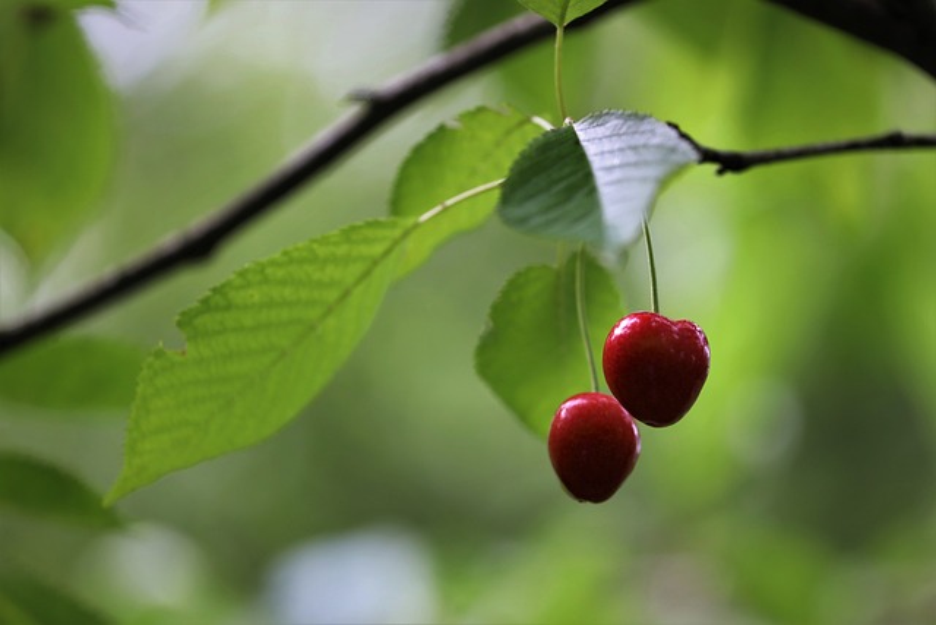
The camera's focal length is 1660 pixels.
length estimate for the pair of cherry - 3.6 cm
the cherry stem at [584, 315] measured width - 0.2 cm
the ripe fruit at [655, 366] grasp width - 2.0 cm
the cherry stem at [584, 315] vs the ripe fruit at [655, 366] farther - The cherry stem
